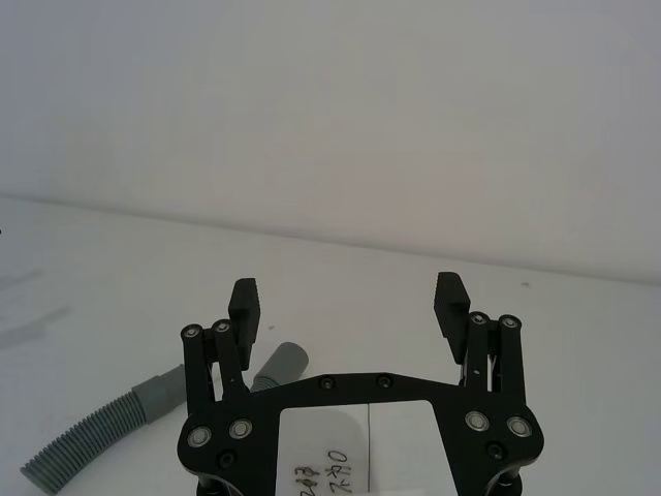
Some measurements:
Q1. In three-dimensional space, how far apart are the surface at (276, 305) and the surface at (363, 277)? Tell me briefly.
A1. approx 4.3 inches

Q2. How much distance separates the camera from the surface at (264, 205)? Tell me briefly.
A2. The depth is 20.6 inches.

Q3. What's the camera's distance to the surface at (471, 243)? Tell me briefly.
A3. Maybe 19.0 inches.

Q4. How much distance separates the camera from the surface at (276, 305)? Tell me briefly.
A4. 16.5 inches, roughly.

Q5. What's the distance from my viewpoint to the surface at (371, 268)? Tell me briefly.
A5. Somewhere near 19.1 inches.

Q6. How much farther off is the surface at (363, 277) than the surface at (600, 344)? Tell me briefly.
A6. It's 4.1 inches deeper.

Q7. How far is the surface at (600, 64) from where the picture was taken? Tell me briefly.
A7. I'd say 14.0 inches.

